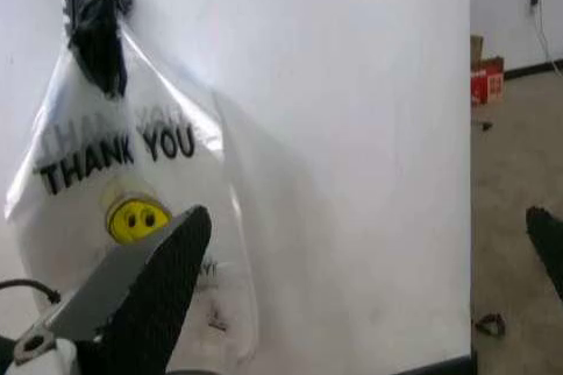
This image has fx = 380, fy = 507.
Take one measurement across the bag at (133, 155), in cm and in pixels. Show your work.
Actual span: about 25.4 cm
Edge pixels: (13, 181), (222, 137)
Apparent span = sqrt((222 - 13)^2 + (181 - 137)^2) = 214 px
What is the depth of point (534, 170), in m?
1.507
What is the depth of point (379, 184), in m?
0.599
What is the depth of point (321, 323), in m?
0.653
